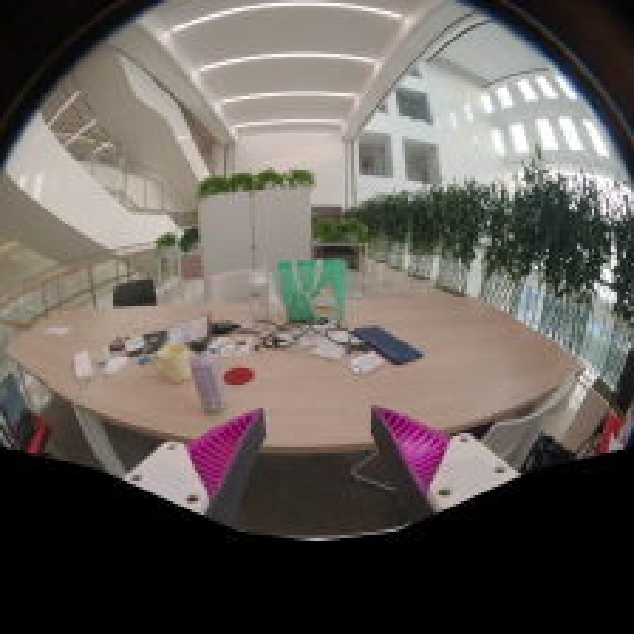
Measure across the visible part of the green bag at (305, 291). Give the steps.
Real span ≈ 26.2 cm
Edges: (281, 291), (343, 291)
Apparent span = 343 − 281 = 62 px
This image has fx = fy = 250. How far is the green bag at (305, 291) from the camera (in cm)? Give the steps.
Depth = focal length × real span ÷ apparent span = 250 × 26.2 ÷ 62 = 105.6 cm
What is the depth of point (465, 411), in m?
0.466
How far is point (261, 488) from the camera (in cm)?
101.4
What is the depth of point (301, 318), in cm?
105.0
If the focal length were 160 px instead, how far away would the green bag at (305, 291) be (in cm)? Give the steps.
Depth = focal length × real span ÷ apparent span = 160 × 26.2 ÷ 62 = 67.6 cm
